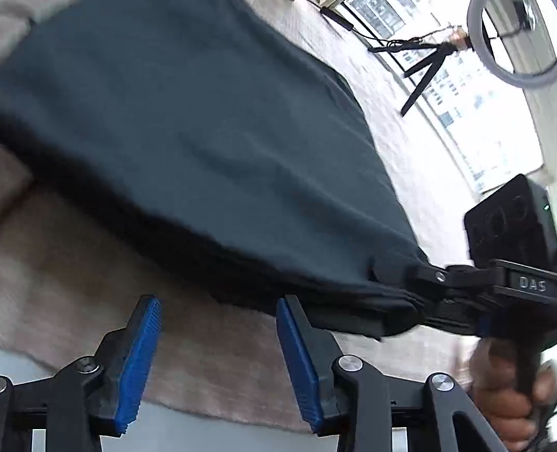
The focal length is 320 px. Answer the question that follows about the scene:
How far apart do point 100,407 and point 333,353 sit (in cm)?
6.4

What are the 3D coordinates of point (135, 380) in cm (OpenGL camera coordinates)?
(-3.8, -4.4, -7.5)

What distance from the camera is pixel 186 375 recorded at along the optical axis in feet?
0.523

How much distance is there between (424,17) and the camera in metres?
0.587

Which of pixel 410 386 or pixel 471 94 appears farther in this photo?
pixel 471 94

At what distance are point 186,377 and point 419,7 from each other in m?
0.817

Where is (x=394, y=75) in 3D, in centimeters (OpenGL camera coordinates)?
(32.1, 38.5, -74.0)

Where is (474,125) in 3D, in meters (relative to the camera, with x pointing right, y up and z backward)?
(0.615, 0.290, -0.810)

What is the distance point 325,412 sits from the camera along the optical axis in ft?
0.222

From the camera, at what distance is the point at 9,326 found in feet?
0.324

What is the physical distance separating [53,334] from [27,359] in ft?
0.061

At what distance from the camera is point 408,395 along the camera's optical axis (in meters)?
0.074

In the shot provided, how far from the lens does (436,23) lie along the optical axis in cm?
59.1

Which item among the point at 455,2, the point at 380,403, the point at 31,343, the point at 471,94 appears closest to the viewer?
the point at 380,403

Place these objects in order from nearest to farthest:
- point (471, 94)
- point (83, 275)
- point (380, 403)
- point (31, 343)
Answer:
point (380, 403) < point (31, 343) < point (83, 275) < point (471, 94)

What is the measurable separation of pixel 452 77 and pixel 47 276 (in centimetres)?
92.0

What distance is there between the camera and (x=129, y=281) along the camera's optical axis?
0.154 m

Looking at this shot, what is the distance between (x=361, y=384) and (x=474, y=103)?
3.120 ft

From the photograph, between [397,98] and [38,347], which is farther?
[397,98]

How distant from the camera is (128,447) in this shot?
12.1 centimetres

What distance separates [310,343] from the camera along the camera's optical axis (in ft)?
0.297

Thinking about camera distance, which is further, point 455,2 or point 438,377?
point 455,2

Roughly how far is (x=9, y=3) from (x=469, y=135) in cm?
107.8
